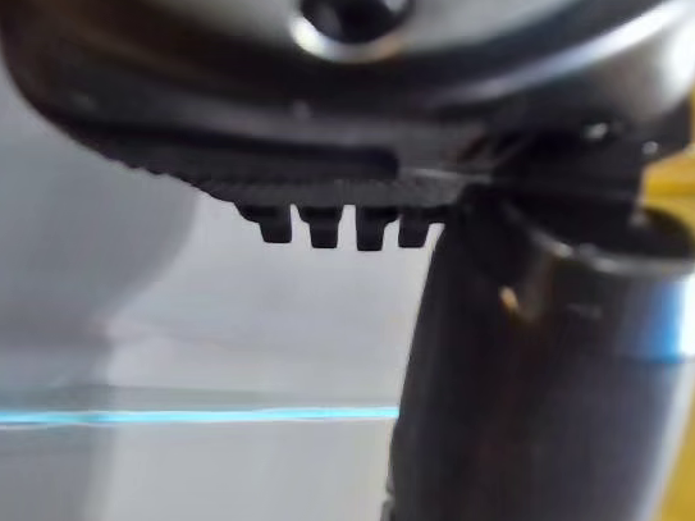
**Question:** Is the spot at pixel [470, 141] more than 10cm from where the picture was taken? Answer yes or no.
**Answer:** no

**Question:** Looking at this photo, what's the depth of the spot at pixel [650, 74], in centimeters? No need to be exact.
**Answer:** 4cm

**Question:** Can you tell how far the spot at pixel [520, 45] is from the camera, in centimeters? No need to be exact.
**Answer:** 4cm

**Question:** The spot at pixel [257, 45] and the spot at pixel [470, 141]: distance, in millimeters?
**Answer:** 26mm

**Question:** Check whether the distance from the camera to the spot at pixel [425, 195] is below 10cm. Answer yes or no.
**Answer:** yes

